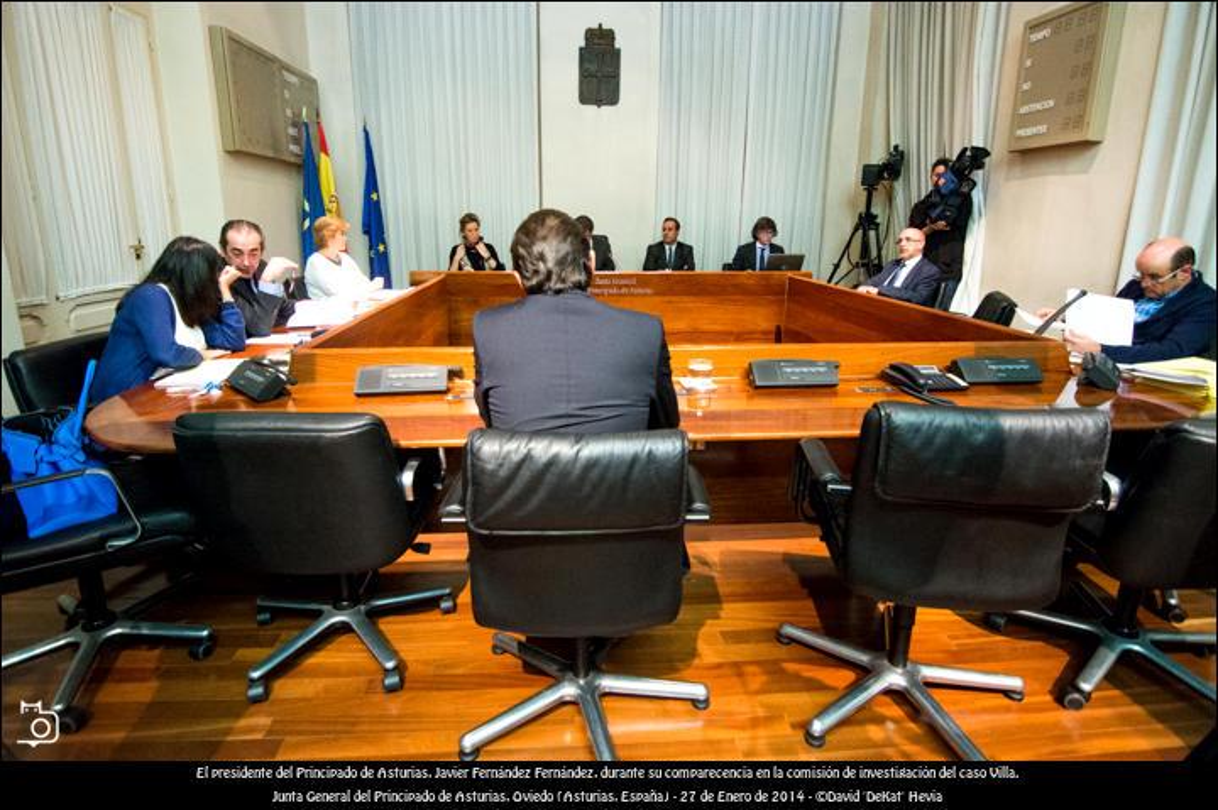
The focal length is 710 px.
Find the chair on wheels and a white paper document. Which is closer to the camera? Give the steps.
Chair on wheels: pixel (944, 531), depth ≈ 208.8 cm
White paper document: pixel (1102, 318), depth ≈ 282.7 cm
Compare the depths: 208.8 < 282.7
Closer to the camera: chair on wheels
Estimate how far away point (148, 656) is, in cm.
266.1
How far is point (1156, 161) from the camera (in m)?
2.22
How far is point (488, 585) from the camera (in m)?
2.04
